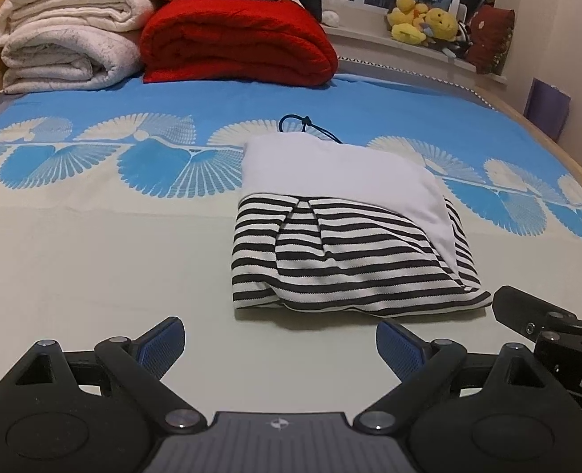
The spot at (x=191, y=437) or the spot at (x=519, y=17): which one is nearer the camera? the spot at (x=191, y=437)
dist the spot at (x=263, y=4) to the spot at (x=365, y=472)? 101.9 centimeters
Looking at this photo, what's the depth of the spot at (x=365, y=472)? 4.5 centimeters
How far away from the viewer does the spot at (x=263, y=4) sit? 77.4 centimeters
depth check: the spot at (x=525, y=71) beyond the spot at (x=17, y=341)? True or false? true
